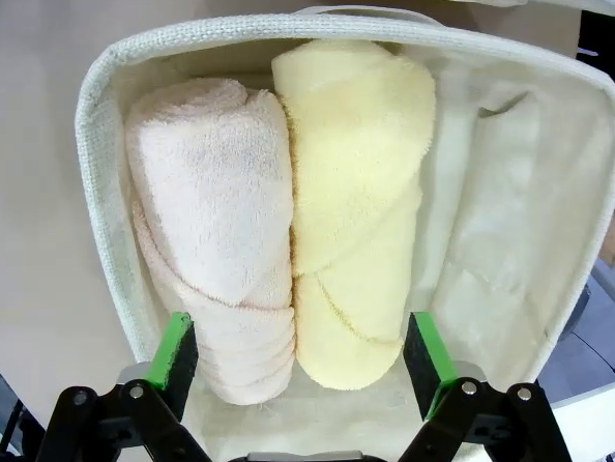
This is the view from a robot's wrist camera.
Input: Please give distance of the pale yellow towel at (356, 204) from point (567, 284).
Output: 127 mm
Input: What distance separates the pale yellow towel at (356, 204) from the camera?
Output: 167 mm
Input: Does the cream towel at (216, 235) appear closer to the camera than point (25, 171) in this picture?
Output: Yes
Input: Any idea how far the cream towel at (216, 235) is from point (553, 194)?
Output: 184 mm
